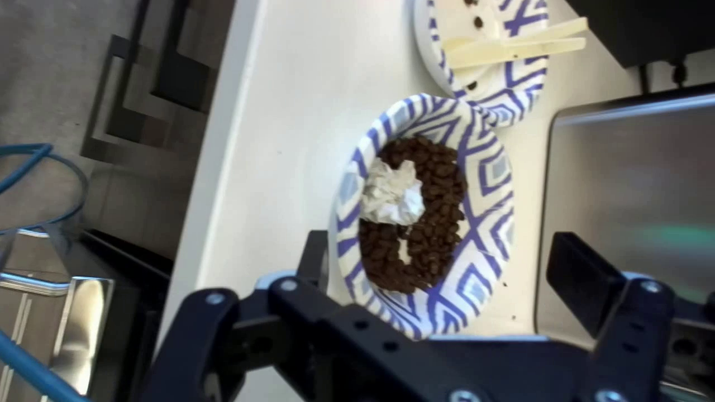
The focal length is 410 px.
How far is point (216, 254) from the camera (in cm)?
20.0
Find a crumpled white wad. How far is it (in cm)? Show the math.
Pixel: (393, 196)
Edges: (390, 223), (396, 169)
Size in pixels = √((396 - 390)² + (223 - 169)²) = 54 px
True size ≈ 3.4 cm
Depth = focal length · true size / size in pixels = 410 · 3.4 / 54 = 25.8 cm
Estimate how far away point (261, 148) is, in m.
0.21
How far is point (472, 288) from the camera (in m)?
0.29
